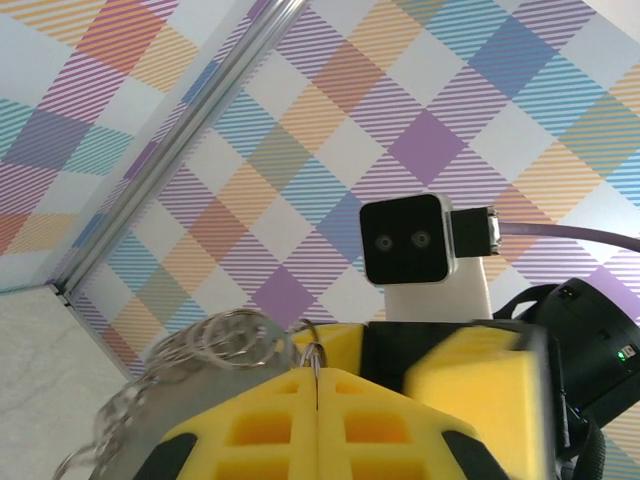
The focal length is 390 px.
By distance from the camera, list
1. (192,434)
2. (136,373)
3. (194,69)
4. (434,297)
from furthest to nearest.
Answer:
(136,373), (194,69), (434,297), (192,434)

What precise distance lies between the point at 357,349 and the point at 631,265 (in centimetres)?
58.8

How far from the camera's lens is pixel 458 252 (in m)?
0.183

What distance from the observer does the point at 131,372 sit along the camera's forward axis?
786mm

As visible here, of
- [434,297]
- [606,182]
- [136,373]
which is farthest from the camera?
[136,373]

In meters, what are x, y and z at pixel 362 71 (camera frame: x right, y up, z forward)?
(0.079, 0.278, 0.639)

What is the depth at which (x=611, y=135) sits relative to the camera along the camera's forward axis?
1.815 feet

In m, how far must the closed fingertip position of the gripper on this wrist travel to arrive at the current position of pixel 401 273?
0.106

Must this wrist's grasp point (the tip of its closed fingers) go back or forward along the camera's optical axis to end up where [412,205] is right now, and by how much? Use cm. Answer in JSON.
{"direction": "forward", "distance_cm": 8.9}

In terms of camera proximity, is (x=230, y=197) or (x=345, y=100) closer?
(x=345, y=100)

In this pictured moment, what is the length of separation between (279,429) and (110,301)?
2.750ft

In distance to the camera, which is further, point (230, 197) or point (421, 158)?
point (230, 197)

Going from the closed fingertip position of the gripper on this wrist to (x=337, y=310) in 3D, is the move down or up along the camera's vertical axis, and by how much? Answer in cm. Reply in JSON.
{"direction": "down", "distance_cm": 8.4}

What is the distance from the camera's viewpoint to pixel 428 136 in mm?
620

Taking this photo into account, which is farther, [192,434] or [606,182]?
[606,182]

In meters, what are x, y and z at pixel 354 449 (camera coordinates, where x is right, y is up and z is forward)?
(0.006, -0.032, 0.060)

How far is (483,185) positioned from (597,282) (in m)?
0.217

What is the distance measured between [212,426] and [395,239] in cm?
13.7

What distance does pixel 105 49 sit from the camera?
48.5cm

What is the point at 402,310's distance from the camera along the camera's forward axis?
200 millimetres

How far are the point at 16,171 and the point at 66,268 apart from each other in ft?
1.013

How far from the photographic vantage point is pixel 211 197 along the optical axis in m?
0.725

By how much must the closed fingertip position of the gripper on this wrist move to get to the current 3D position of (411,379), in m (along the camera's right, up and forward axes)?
(0.023, 0.001, 0.003)

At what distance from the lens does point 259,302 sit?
71.5 cm

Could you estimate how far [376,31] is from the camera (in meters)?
0.629

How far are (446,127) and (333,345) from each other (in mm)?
548

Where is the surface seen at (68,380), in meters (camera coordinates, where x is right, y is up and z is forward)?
(-0.393, -0.222, 0.621)
